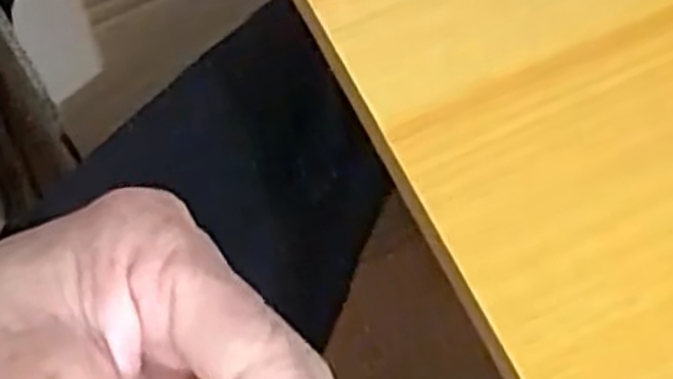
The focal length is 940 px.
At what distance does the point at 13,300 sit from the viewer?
0.190m

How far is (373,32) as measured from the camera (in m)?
0.347

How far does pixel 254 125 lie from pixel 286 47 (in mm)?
43

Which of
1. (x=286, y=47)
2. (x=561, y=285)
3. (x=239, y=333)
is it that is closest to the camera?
(x=239, y=333)

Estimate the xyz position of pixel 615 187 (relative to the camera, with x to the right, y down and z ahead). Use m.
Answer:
(0.097, -0.001, 0.333)

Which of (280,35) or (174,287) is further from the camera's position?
(280,35)

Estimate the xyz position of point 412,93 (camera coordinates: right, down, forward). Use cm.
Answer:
(2.7, -3.5, 33.9)

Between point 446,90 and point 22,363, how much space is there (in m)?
0.202

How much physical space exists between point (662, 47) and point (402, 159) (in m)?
0.111

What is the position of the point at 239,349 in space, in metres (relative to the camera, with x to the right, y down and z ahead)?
(-0.019, 0.031, 0.186)

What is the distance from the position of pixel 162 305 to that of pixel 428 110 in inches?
6.66

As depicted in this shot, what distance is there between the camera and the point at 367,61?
0.341 metres

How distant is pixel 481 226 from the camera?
32.4 cm

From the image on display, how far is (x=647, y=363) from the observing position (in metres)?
0.311

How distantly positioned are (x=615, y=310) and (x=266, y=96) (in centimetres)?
22.6

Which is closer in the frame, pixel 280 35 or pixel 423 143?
pixel 423 143

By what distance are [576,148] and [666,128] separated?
3.4 cm

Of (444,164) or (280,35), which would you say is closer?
(444,164)

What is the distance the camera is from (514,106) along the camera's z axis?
342 mm

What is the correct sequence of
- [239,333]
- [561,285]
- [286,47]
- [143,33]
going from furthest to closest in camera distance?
1. [143,33]
2. [286,47]
3. [561,285]
4. [239,333]

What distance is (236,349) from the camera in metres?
0.186

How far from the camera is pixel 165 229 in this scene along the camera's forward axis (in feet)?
0.645

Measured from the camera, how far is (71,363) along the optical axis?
0.183m
